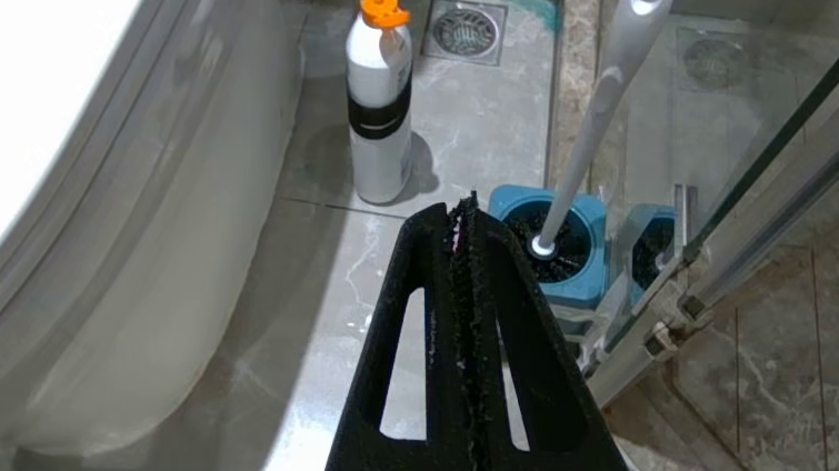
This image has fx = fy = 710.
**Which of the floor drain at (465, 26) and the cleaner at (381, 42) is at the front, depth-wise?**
The cleaner

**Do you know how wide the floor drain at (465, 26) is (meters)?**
0.092 meters

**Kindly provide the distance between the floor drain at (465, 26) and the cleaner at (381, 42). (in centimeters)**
36.2 centimeters

